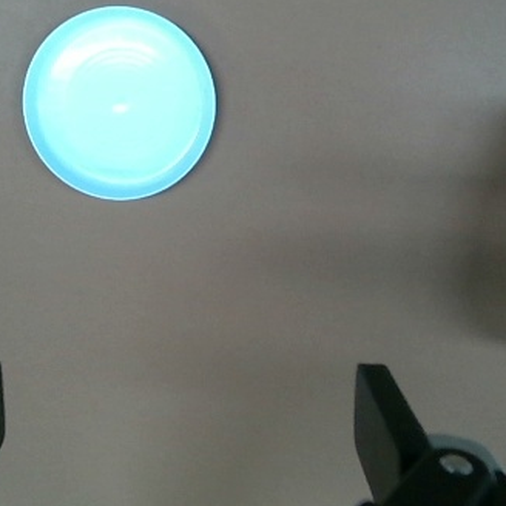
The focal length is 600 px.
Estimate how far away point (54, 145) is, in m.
0.592
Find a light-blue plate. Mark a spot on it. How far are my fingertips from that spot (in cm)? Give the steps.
Where the fingertips would meet: pixel (178, 397), depth ≈ 16.4 cm
Light-blue plate: pixel (121, 87), depth ≈ 58.7 cm
Ahead = object depth - fingertip depth = 58.7 - 16.4 = 42.3 cm
Right of the fingertips ≈ -8.3 cm
Down from the fingertips ≈ -14.5 cm
Distance = sqrt(ahead^2 + right^2 + down^2) = sqrt(42.3^2 + (-8.3)^2 + (-14.5)^2) = 45.5 cm
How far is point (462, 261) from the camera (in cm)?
61.5
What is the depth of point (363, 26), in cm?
58.5
